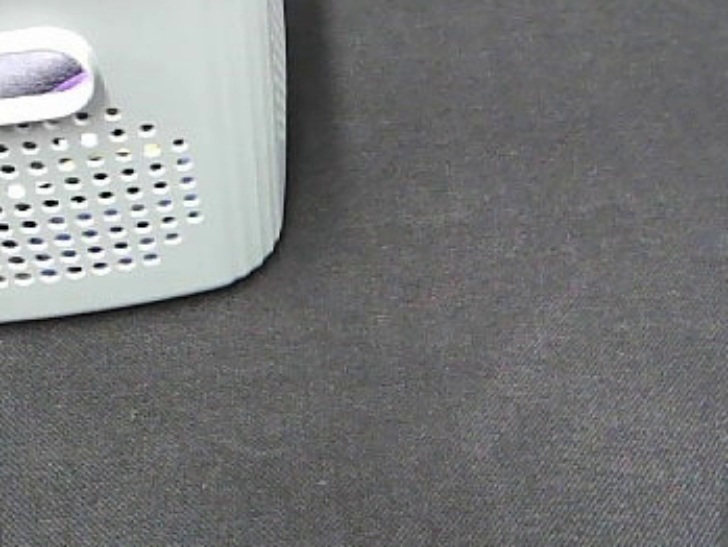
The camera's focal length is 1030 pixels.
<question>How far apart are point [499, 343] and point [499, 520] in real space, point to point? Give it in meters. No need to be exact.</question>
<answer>0.08 meters</answer>
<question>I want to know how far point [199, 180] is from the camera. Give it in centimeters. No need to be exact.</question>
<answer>38 centimeters</answer>
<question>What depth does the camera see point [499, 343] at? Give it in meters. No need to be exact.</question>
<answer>0.42 meters</answer>
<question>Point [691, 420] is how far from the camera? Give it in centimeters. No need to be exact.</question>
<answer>40 centimeters</answer>
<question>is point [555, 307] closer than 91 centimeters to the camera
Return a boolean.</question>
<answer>true</answer>
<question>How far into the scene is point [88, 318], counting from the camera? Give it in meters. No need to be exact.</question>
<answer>0.43 meters</answer>
